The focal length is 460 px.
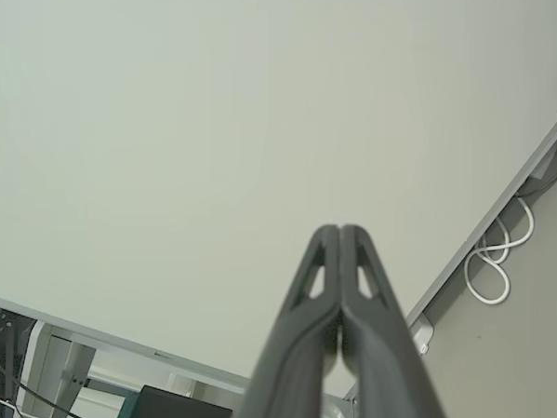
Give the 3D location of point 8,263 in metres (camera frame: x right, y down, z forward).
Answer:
(-0.490, 0.101, 0.898)

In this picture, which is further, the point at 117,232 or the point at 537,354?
the point at 117,232

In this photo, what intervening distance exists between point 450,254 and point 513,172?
0.192 metres

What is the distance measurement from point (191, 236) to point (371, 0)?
49.4 cm

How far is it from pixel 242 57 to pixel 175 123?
15.0cm

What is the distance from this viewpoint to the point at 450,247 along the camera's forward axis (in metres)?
0.818

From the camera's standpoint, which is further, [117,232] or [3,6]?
[117,232]

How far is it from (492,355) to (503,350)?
28mm

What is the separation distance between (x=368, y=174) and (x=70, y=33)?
486 mm

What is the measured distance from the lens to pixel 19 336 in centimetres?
111.8

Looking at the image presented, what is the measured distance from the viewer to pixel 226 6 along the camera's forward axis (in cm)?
64.7

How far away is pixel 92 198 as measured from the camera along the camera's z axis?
0.816 meters

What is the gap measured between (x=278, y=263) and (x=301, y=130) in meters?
0.266

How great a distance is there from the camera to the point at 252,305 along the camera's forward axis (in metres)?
0.916

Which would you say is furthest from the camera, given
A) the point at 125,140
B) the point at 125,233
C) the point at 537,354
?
the point at 125,233

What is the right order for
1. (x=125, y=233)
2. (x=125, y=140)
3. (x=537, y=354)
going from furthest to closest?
(x=125, y=233) → (x=125, y=140) → (x=537, y=354)

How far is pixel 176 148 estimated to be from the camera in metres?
0.759

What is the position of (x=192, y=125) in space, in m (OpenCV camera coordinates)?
(-0.131, -0.130, 0.737)

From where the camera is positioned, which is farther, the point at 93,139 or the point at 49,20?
the point at 93,139

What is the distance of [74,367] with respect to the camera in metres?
1.434

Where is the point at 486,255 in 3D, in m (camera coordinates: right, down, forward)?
(0.410, 0.092, 0.853)

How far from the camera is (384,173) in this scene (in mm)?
754

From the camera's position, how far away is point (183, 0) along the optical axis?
0.648m
